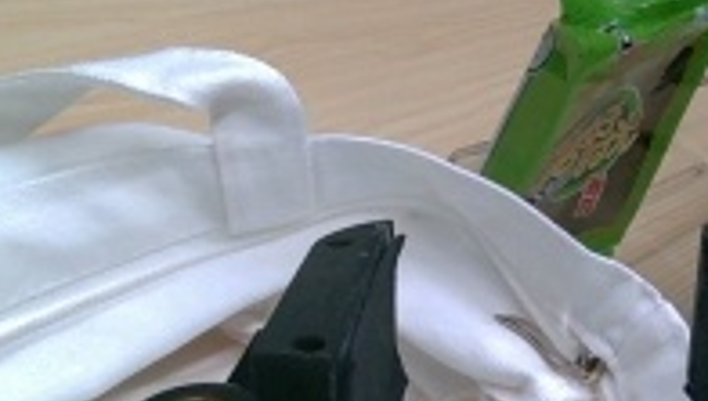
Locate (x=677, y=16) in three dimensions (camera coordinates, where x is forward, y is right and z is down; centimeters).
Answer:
(24.6, 10.4, -6.0)

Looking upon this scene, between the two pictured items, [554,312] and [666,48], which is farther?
[666,48]

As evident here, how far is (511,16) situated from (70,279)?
1.318ft

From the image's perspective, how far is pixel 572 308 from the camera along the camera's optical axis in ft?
0.691

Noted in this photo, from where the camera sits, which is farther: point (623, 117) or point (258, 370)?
point (623, 117)

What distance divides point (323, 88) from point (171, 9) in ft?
0.294

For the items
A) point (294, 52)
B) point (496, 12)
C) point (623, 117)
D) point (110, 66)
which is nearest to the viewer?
point (110, 66)

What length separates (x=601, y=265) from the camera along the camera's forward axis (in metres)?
0.199

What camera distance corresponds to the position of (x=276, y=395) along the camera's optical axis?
0.257 ft

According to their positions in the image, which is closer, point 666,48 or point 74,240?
point 74,240

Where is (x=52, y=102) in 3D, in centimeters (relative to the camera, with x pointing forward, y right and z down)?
(21.5, -7.3, -2.3)

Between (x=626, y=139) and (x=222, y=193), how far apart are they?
16.2 centimetres

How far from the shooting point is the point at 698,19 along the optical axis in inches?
10.04

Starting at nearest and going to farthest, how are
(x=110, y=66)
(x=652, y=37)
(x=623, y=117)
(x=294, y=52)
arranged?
1. (x=110, y=66)
2. (x=652, y=37)
3. (x=623, y=117)
4. (x=294, y=52)

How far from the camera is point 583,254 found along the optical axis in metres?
0.199

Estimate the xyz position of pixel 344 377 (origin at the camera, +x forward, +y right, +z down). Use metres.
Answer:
(0.078, -0.001, 0.018)

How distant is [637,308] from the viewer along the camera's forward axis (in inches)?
7.77

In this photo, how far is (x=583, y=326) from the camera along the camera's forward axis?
210 mm

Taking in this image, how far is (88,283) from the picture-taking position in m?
0.207

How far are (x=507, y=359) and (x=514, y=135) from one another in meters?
0.080

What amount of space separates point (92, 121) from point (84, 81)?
0.567 ft

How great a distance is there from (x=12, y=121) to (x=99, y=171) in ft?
0.094

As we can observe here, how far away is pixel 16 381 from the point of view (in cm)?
19.8
